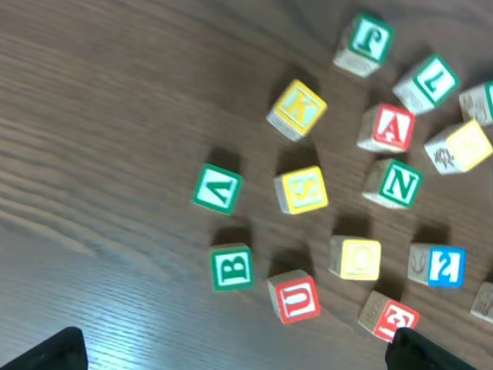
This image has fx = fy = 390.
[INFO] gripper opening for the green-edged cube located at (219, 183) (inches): 1.2
